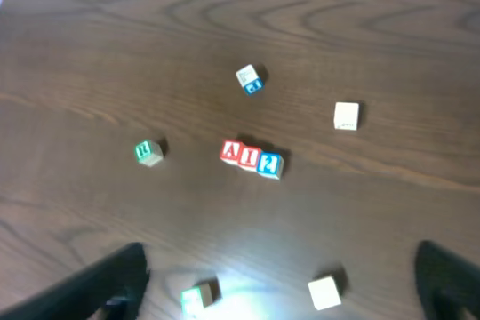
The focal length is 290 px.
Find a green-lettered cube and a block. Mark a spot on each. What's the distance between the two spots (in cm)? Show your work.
Green-lettered cube: pixel (148, 149), depth ≈ 45.9 cm
Block: pixel (248, 78), depth ≈ 45.0 cm
Gap in the image plane ≈ 19.6 cm
Depth gap = 45.9 - 45.0 = 0.9 cm
Total distance = sqrt(gap in the image plane^2 + depth gap^2) = sqrt(19.6^2 + 0.9^2) = 19.6 cm
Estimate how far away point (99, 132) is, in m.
0.534
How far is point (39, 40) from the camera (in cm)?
64.6
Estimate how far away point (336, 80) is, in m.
0.444
